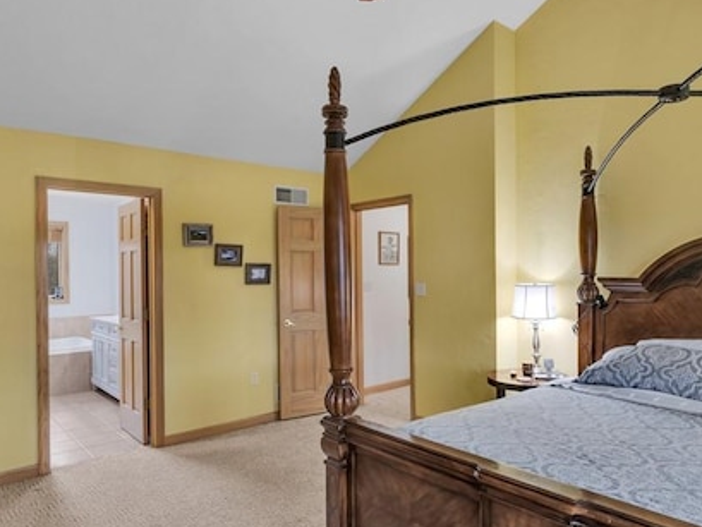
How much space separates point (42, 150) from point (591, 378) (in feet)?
13.1

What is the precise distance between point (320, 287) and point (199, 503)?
245 cm

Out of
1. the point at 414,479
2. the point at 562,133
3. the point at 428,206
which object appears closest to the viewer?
the point at 414,479

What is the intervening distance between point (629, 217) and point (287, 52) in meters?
2.67

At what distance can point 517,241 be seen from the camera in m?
4.17

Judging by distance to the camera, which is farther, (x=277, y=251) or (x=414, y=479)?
(x=277, y=251)

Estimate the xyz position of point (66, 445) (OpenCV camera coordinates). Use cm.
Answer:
(-233, 151, 469)

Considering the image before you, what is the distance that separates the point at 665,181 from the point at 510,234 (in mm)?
1186

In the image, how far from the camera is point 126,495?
3.56 metres

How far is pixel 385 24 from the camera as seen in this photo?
387 cm

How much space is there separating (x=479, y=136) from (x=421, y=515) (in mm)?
3035

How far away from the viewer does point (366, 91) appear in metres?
4.46

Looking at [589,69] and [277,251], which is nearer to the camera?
[589,69]

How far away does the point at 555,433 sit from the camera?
6.77 ft

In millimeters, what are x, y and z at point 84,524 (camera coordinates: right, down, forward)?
(-1485, 1476, 3179)

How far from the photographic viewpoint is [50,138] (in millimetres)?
4092

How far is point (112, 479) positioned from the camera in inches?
151

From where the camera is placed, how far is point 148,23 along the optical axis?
3.43 meters

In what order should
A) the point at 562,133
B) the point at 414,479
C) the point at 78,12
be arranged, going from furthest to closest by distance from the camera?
the point at 562,133
the point at 78,12
the point at 414,479

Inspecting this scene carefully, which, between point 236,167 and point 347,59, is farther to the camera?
point 236,167

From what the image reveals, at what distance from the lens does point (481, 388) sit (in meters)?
4.12

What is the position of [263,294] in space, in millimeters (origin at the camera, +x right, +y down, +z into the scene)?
(-798, 292, 5138)

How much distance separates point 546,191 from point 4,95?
12.3ft
